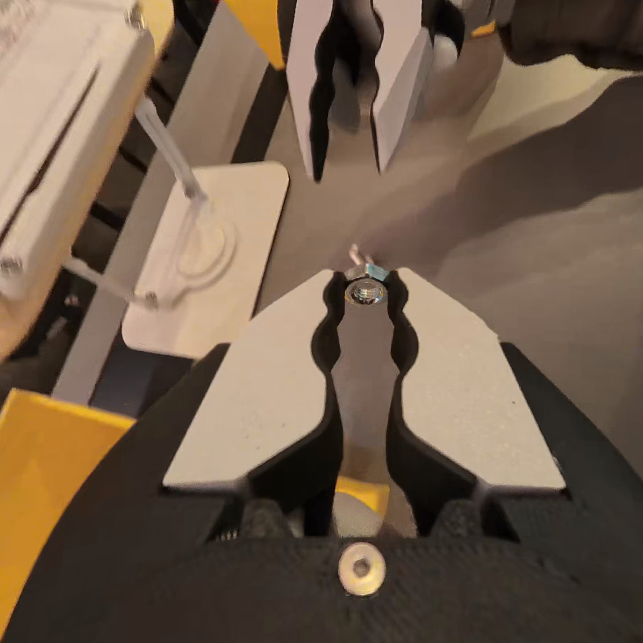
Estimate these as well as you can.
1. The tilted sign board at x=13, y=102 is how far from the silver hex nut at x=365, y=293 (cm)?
28.0 cm
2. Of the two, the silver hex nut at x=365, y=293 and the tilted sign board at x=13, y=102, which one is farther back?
the tilted sign board
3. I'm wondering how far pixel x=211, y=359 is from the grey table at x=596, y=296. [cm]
28.3 cm
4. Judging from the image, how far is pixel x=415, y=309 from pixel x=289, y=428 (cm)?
4.9 cm
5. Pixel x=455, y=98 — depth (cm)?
35.7 cm
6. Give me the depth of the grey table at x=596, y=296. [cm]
25.6 cm
